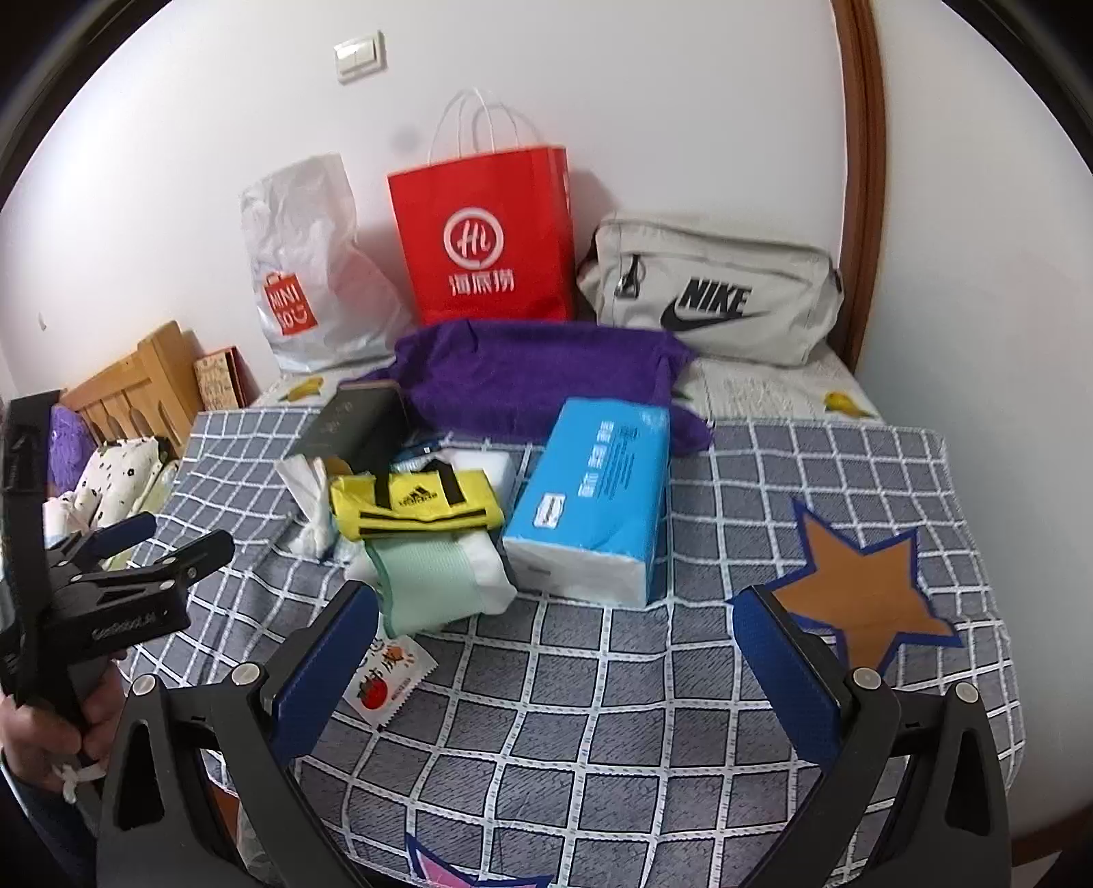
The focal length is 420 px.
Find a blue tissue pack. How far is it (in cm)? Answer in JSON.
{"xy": [582, 529], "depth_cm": 24.5}
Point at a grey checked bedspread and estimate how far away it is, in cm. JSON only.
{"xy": [582, 744], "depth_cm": 18.3}
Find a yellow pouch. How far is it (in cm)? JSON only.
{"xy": [438, 497], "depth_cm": 26.7}
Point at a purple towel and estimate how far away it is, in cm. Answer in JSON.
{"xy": [499, 380], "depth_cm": 49.1}
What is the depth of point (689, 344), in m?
0.50
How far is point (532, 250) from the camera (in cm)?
50.0
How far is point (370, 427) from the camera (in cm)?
35.5
